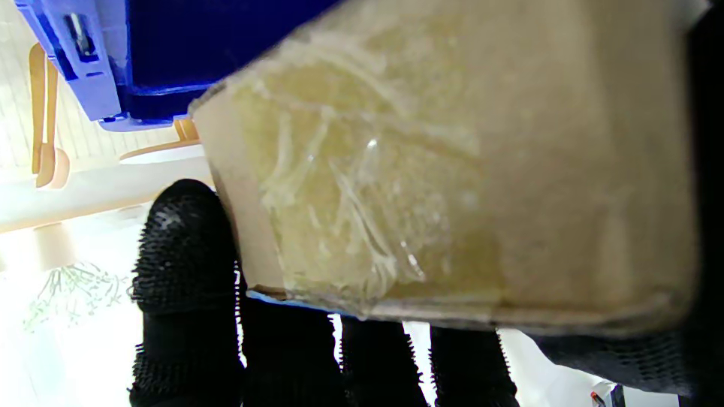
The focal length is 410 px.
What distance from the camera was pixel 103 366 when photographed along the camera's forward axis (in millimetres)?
482

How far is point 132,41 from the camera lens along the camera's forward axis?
0.759ft

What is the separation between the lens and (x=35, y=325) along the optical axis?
18.08 inches

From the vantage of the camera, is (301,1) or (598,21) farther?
(301,1)

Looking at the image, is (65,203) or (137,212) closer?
(65,203)

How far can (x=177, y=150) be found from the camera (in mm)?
586

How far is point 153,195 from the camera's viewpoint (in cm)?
55.7

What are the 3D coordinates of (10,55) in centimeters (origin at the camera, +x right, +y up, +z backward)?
(-36.5, 15.4, -45.5)

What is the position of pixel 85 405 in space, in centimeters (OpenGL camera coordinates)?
(-30.3, -22.3, -46.5)

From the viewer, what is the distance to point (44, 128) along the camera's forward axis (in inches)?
18.97

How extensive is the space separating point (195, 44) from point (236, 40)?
0.079 feet

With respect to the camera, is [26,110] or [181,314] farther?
[26,110]

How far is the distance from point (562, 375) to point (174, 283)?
116.1 centimetres

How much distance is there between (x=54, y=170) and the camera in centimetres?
48.9

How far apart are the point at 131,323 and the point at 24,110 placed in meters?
0.262

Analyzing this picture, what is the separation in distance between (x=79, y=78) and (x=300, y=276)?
0.384 feet

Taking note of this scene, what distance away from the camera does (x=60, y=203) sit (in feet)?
1.619
